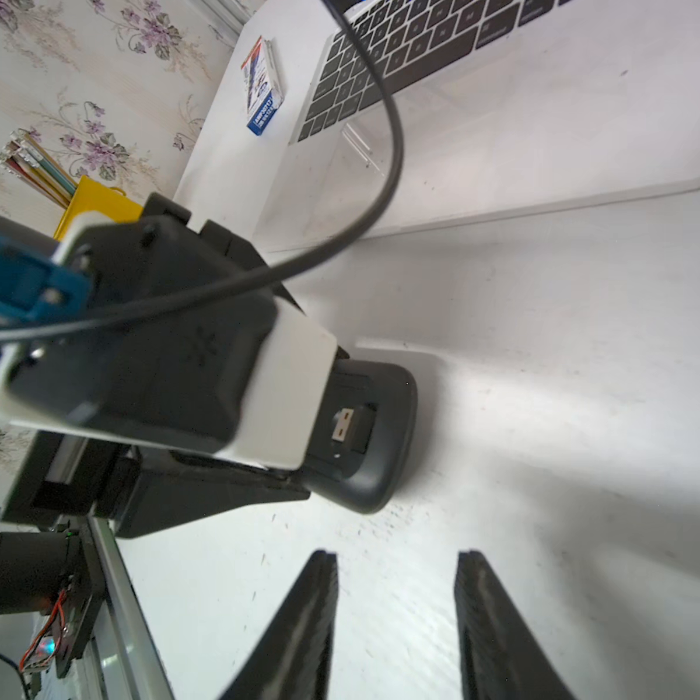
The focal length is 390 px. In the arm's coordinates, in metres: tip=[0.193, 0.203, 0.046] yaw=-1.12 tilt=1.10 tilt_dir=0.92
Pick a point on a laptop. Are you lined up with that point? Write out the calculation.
Laptop: pixel (565, 103)
Where the gripper would land if lowered straight down: (481, 568)
Offset right in the image ≈ 0.056 m
Offset up in the image ≈ 0.151 m
Image right, in the arm's axes = (cos(yaw), sin(yaw)) = (cos(-1.12), sin(-1.12)) = (0.436, -0.900)
Image up, in the arm's axes = (-sin(yaw), cos(yaw)) = (0.900, 0.436)
Move = offset right * image right + offset up * image up = 0.056 * (0.436, -0.900) + 0.151 * (0.900, 0.436) = (0.160, 0.015) m
Goal = tip + move = (0.193, 0.203) + (0.160, 0.015) = (0.353, 0.218) m
Distance to move = sqrt(0.160^2 + 0.015^2) = 0.161 m
Lined up (within 0.02 m)? 0.161 >= 0.02, so no
